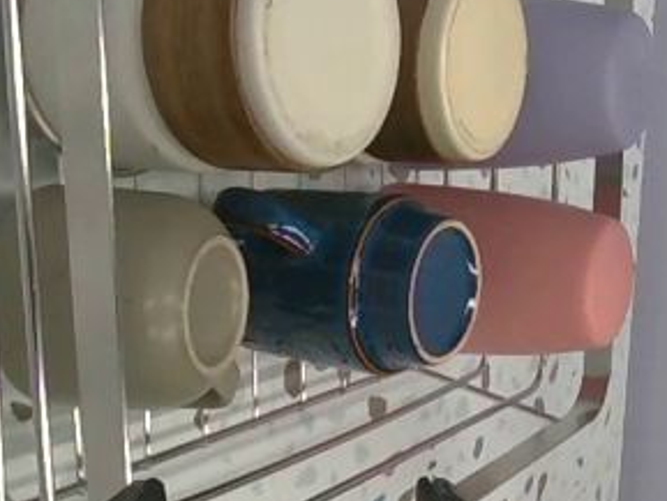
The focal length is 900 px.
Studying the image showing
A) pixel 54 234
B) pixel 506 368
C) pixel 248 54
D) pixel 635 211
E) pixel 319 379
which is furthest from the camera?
pixel 635 211

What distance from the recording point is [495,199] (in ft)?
1.257

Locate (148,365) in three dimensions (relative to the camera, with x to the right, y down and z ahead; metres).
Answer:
(-0.049, 0.031, 0.238)

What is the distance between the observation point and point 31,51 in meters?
0.255

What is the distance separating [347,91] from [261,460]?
0.703 ft

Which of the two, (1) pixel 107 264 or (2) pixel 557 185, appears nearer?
(1) pixel 107 264

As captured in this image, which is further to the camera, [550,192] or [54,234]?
[550,192]

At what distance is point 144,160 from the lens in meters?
0.257

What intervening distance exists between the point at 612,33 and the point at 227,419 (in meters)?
0.218

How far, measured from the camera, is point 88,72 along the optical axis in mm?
180

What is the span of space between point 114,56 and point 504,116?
14.4cm

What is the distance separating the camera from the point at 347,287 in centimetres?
29.4

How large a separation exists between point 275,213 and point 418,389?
0.780ft

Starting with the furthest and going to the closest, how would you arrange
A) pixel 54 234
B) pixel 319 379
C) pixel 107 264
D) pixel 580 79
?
pixel 319 379 → pixel 580 79 → pixel 54 234 → pixel 107 264

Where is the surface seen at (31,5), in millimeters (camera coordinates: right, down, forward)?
(-83, -67, 255)

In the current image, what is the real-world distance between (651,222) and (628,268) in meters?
0.494

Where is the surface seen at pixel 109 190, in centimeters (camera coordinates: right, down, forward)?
(-4.5, -1.2, 18.2)

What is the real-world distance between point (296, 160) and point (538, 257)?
0.153 meters

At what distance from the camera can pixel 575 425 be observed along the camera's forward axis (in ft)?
1.361

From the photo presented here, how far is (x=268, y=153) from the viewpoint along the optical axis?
0.230 metres

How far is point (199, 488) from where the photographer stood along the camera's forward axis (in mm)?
370

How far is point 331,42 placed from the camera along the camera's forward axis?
0.767ft
